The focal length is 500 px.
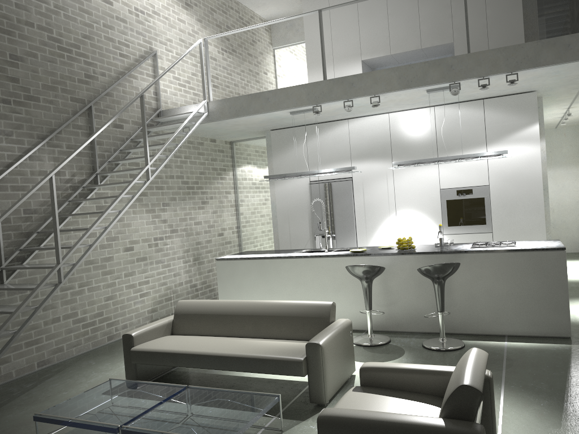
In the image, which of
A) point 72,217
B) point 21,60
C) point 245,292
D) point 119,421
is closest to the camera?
point 119,421

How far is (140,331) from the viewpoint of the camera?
494cm

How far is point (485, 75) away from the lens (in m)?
5.93

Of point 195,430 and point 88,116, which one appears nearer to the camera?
point 195,430

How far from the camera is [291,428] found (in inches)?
147

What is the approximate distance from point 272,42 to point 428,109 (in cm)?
551

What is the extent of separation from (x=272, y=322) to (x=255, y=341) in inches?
10.9

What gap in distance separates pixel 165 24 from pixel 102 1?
1405 mm

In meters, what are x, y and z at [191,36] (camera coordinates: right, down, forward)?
(-1.73, -3.20, 8.89)

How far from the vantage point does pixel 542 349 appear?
508cm

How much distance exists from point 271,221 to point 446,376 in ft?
21.9

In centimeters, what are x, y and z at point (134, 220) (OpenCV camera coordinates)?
(-225, 5, 727)

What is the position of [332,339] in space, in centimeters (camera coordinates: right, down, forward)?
(36, 103, 423)

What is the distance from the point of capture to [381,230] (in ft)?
26.5

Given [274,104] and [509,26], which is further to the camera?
[509,26]

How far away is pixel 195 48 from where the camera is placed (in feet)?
29.5

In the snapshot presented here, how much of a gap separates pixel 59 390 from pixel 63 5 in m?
4.63

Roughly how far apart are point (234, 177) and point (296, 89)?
3338 millimetres

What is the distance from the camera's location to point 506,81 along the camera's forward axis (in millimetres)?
5862

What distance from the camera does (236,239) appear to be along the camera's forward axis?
9840 millimetres

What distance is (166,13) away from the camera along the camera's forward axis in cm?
826

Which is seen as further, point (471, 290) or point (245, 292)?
point (245, 292)

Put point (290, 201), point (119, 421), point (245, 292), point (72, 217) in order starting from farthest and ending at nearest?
point (290, 201) > point (245, 292) > point (72, 217) > point (119, 421)
